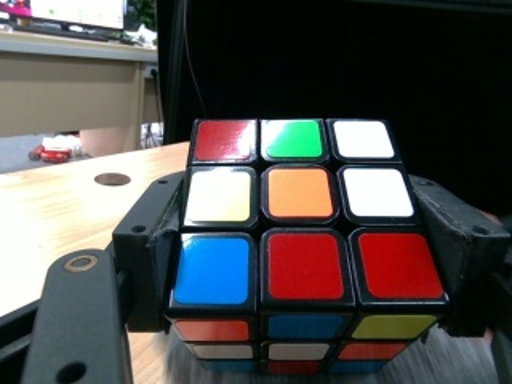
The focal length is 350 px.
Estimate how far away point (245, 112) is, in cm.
143.9
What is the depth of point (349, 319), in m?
0.077
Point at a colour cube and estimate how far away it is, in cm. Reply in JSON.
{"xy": [309, 293], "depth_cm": 7.6}
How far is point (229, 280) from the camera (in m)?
0.079
